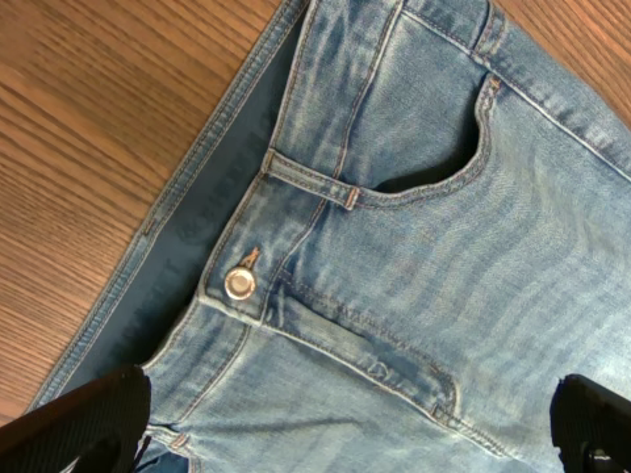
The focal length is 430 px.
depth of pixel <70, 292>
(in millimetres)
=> 243 mm
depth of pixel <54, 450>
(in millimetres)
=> 70 mm
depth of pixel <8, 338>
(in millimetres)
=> 248 mm
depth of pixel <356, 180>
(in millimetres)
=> 239 mm
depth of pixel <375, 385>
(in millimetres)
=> 283 mm
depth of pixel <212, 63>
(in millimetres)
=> 215 mm
